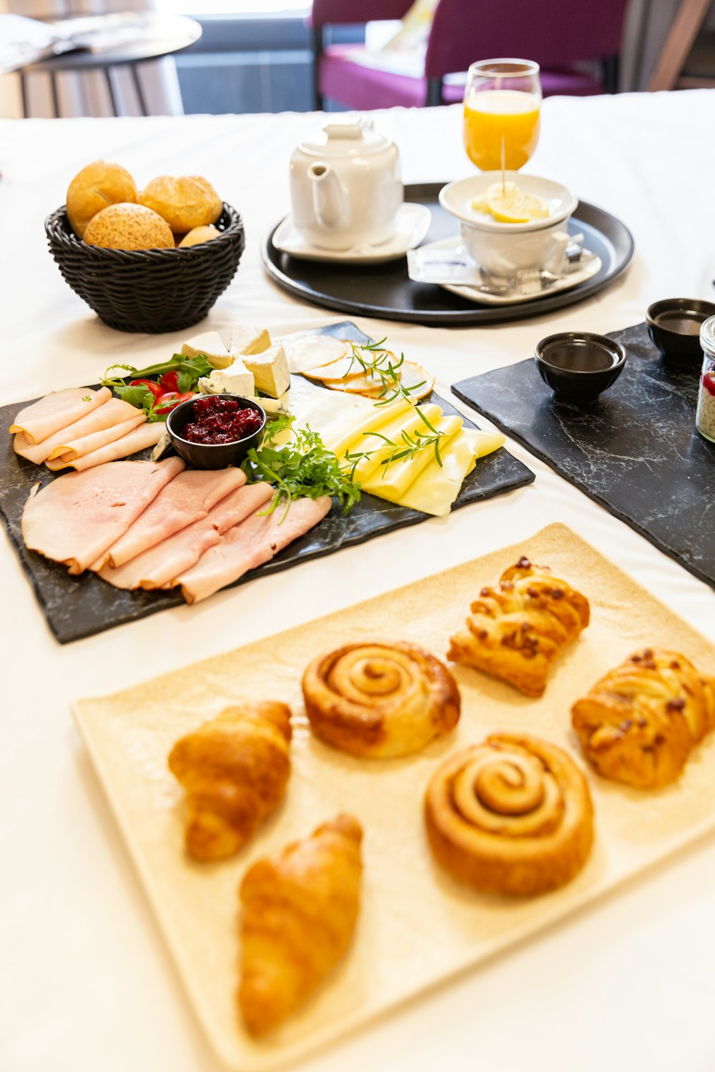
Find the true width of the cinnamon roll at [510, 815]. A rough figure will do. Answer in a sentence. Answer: The real width of the cinnamon roll at [510, 815] is roughly 0.08 m.
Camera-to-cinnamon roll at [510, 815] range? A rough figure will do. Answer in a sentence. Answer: The cinnamon roll at [510, 815] sits 0.72 m from the camera.
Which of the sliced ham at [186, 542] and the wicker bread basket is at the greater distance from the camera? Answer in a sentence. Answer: As for the sliced ham at [186, 542] and the wicker bread basket, the farther away is the wicker bread basket.
